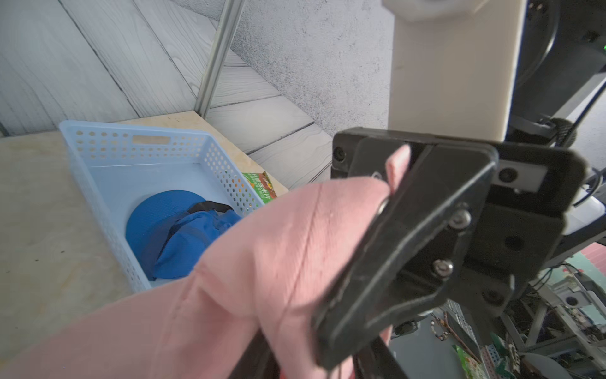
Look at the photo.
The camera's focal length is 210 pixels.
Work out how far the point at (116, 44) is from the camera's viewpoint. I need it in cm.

I'd say 39.7 cm.

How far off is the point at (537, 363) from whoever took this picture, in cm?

Somewhere near 79.3 cm.

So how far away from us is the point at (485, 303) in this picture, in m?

Somewhere near 0.094 m.

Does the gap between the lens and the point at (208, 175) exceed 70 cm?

no

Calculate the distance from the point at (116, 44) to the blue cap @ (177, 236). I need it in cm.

Roughly 36.7 cm.

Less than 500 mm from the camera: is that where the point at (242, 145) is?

no

